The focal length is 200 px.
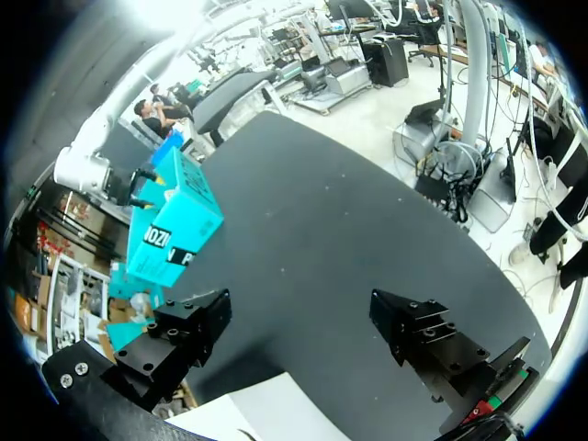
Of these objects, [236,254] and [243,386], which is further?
[236,254]

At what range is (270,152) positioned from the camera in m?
0.525

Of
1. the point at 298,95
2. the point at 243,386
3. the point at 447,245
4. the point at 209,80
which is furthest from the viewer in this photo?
the point at 209,80

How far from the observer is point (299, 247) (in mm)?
353

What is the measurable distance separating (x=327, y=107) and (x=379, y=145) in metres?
0.745

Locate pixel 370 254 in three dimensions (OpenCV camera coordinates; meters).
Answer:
(0.113, 0.044, 0.293)

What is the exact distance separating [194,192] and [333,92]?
1.966 meters

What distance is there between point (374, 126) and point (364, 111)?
10.39 inches

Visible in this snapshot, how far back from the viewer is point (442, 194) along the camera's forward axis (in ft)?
2.711

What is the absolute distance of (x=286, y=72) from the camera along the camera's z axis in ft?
7.850

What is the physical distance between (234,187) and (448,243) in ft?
1.716

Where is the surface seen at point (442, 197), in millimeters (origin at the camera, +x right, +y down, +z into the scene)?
(759, -155, 823)

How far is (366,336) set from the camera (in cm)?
24.0

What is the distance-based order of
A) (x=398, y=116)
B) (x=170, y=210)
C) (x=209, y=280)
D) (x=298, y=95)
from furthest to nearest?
(x=298, y=95) > (x=398, y=116) > (x=209, y=280) > (x=170, y=210)

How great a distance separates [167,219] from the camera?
14.54 inches

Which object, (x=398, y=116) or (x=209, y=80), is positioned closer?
(x=398, y=116)

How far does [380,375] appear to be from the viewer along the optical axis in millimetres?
202

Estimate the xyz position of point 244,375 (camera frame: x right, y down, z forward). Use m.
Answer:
(-0.105, 0.286, 0.281)

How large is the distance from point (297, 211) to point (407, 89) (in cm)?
207.7

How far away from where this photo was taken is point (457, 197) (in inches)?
31.04

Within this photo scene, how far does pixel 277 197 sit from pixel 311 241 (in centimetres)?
14.3

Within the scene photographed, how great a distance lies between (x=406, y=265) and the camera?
0.854 ft
